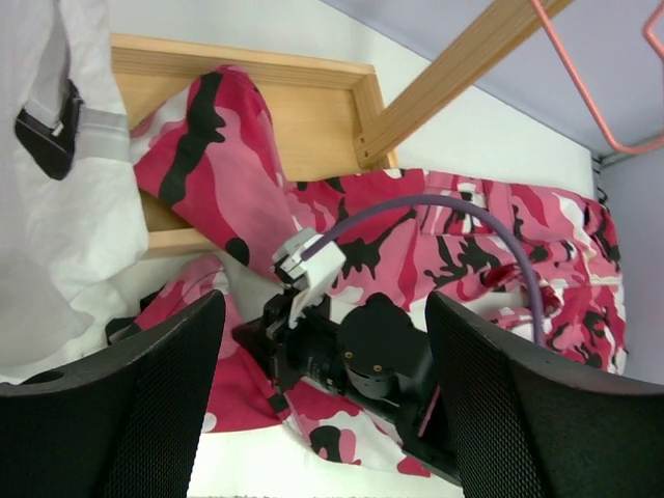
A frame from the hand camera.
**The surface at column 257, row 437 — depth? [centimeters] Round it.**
45 cm

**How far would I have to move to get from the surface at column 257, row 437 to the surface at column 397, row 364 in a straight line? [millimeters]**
259 mm

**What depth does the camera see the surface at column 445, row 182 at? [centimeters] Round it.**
65 cm

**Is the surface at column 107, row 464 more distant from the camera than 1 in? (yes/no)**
yes

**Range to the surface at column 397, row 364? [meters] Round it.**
0.27 m

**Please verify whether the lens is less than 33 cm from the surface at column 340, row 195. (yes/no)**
no

